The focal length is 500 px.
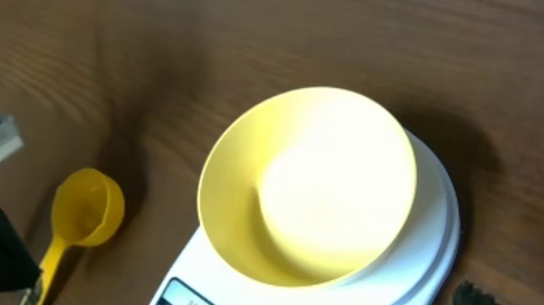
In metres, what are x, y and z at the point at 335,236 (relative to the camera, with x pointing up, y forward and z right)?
(-0.049, 0.300, 0.036)

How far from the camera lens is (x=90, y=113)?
49.2cm

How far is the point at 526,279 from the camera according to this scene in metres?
0.30

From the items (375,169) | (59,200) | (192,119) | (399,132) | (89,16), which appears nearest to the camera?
(399,132)

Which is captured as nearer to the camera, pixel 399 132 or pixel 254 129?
pixel 399 132

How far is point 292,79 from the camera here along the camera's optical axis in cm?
42.4

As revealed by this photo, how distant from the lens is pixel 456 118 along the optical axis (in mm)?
358

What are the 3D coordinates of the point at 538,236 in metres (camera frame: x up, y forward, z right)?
(-0.047, 0.307, 0.146)

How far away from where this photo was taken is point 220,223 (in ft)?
0.97

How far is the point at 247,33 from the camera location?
0.47 m

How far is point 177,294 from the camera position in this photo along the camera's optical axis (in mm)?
336

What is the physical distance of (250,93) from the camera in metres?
0.43

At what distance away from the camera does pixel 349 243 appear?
294mm

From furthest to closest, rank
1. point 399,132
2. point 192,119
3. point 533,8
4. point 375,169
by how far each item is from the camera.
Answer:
point 192,119 > point 533,8 > point 375,169 > point 399,132

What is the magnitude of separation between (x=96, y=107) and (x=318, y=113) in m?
0.28

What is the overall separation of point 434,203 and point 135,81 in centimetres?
31.5

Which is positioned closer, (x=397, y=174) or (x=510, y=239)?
(x=397, y=174)

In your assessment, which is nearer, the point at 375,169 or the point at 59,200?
the point at 375,169

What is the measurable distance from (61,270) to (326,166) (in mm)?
249

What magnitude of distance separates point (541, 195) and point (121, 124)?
335 millimetres

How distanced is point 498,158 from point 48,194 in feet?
1.22

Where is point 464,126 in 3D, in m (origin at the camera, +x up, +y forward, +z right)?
(0.017, 0.353, 0.122)

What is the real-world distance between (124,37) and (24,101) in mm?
142
